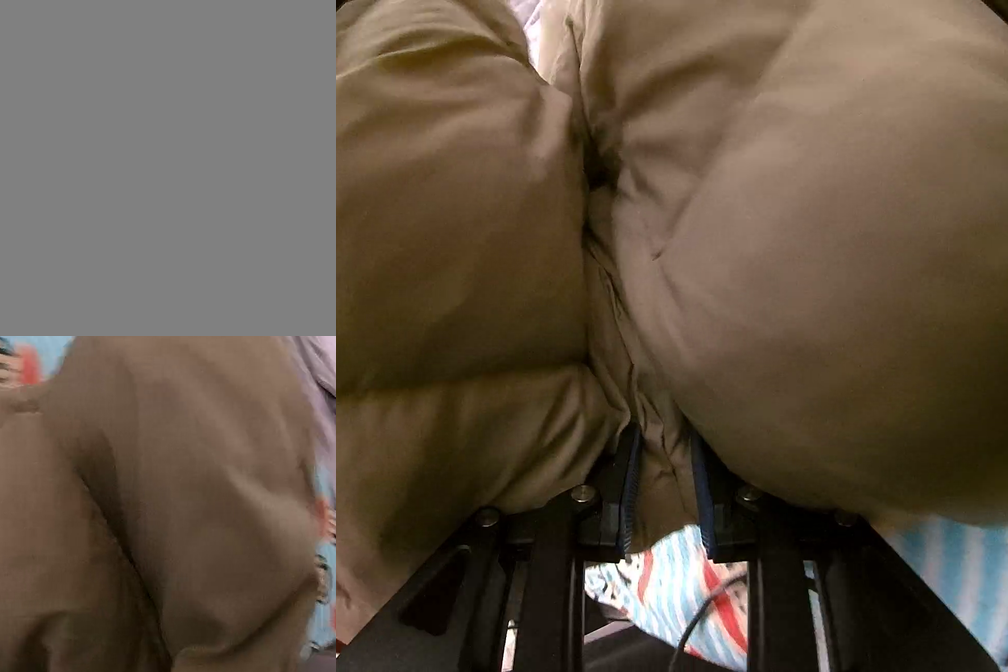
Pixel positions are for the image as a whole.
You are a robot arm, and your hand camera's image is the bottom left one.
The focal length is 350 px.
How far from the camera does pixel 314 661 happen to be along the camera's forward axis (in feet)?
3.578

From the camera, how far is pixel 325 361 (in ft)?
2.417

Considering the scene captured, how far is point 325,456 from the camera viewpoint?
2.216 ft

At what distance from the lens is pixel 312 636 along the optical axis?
57.7cm

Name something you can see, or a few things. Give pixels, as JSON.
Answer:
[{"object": "tan puffer jacket", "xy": [110, 492]}]

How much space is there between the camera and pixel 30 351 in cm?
30.9

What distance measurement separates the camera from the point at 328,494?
0.663 metres

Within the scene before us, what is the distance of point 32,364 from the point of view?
0.307 m
